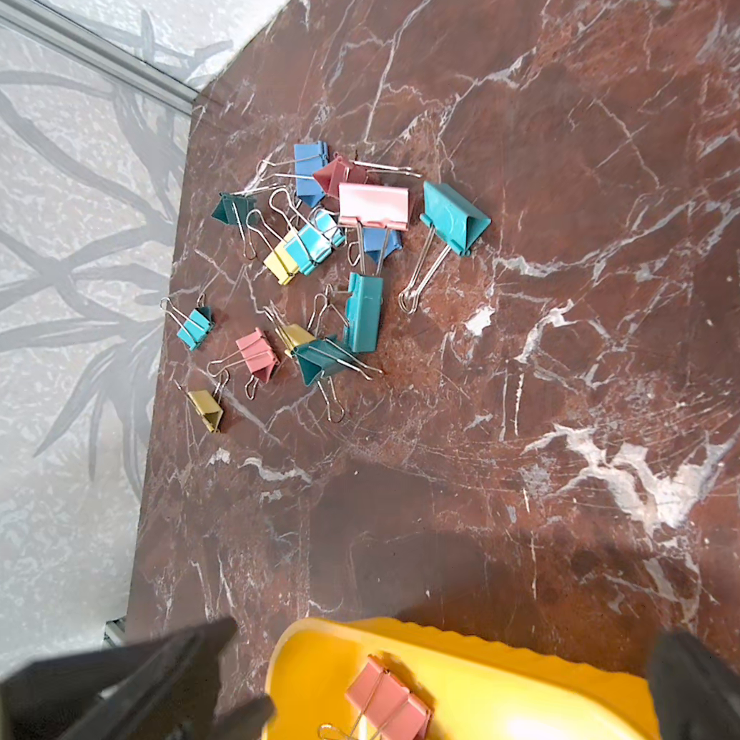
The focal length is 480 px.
To land the fingertips on the pink clip at (x=372, y=204), translate the gripper 43 mm left, 37 mm up and 289 mm forward.
